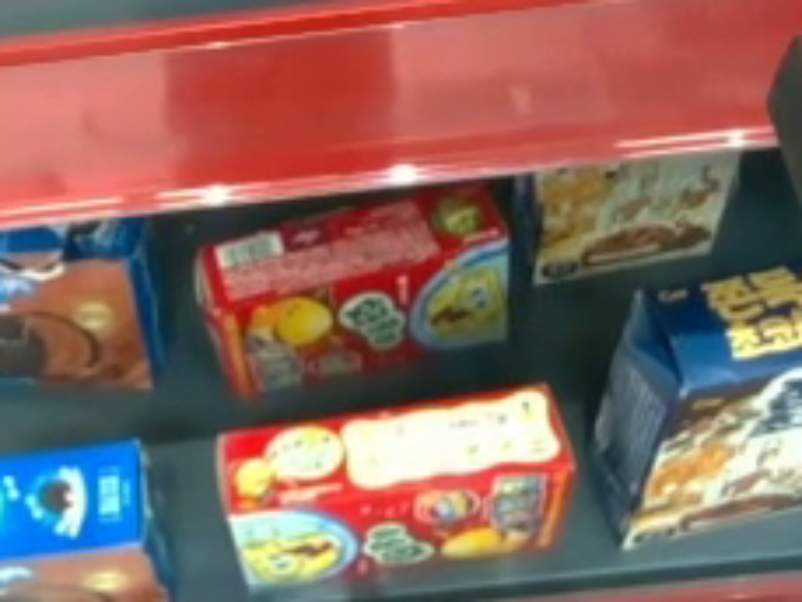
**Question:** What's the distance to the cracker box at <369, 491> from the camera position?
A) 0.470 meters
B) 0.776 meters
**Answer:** A) 0.470 meters

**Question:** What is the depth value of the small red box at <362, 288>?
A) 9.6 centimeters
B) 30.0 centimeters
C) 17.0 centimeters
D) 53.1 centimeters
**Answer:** D) 53.1 centimeters

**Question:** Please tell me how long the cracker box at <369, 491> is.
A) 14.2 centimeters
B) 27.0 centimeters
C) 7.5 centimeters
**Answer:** A) 14.2 centimeters

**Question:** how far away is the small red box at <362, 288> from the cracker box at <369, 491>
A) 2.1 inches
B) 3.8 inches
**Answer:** B) 3.8 inches

